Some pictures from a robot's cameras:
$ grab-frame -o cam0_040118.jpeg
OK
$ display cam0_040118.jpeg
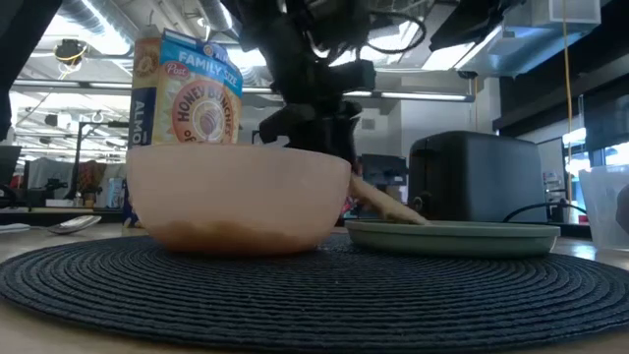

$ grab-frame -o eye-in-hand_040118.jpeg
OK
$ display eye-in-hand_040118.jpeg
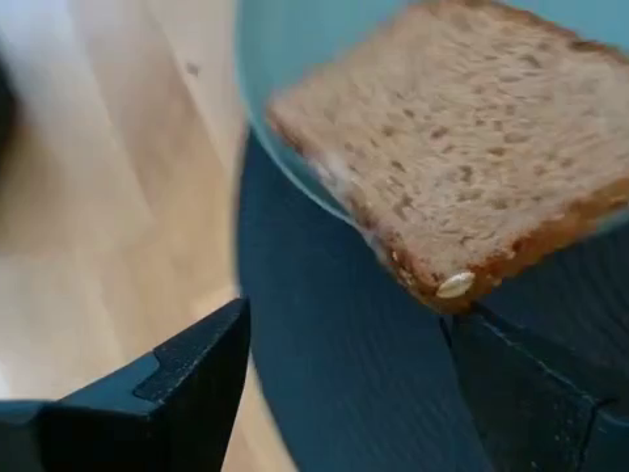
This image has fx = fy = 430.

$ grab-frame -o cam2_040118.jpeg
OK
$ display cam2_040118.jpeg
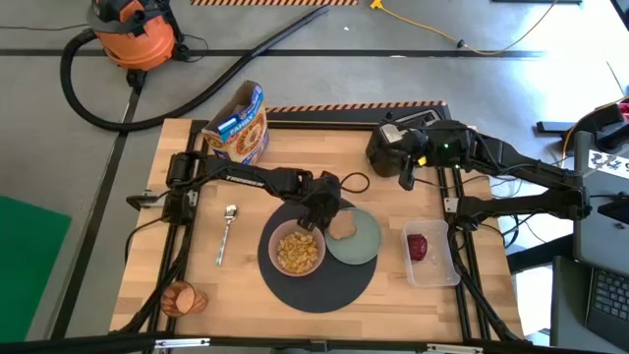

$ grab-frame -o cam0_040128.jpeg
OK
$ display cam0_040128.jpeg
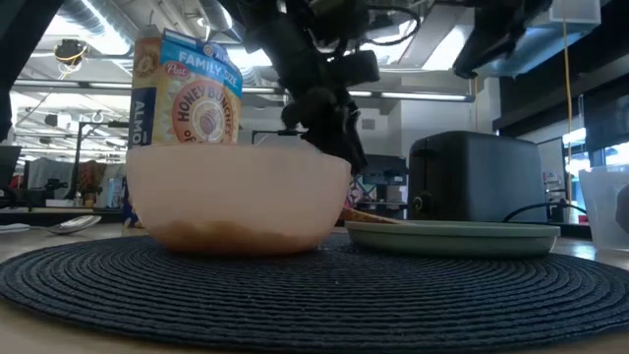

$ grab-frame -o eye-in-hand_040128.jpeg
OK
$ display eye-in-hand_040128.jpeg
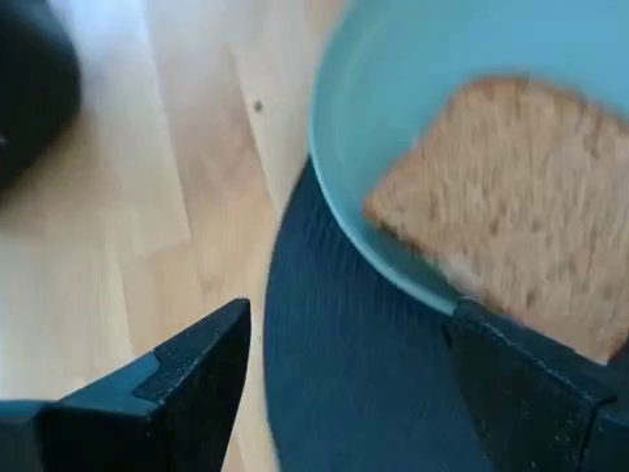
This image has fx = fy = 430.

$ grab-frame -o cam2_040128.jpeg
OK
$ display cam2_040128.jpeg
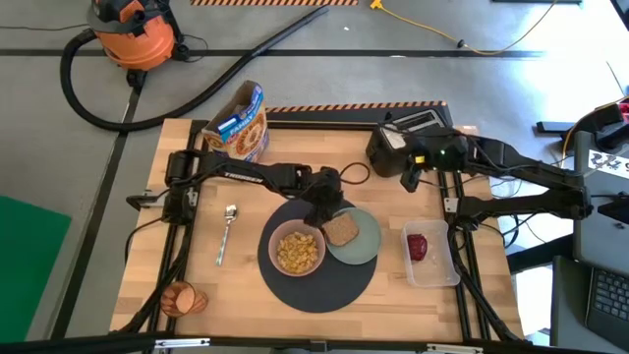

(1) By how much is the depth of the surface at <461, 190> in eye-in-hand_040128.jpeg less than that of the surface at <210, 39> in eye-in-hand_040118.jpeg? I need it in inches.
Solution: 1.6 inches.
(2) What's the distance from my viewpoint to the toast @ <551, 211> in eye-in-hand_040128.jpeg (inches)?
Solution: 6.0 inches.
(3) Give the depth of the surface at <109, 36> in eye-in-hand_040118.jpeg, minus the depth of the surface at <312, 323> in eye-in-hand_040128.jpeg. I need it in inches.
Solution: 1.3 inches.
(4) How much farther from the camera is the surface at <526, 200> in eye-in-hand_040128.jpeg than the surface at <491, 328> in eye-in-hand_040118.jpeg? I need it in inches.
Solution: 2.8 inches.
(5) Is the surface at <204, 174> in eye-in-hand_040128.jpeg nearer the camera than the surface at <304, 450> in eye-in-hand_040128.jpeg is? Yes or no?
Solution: No.
